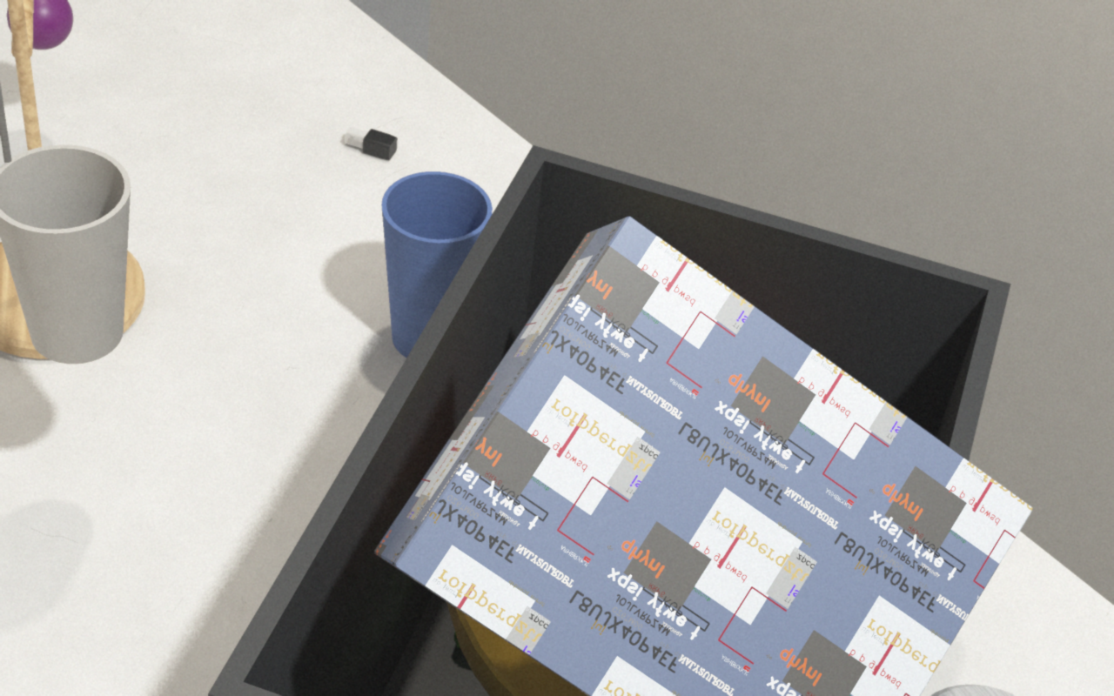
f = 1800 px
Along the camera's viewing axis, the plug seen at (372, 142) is 128 cm out.
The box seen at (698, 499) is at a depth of 70 cm.
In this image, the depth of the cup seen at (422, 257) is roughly 108 cm.
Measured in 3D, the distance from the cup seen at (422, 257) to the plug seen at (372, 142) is 23 cm.
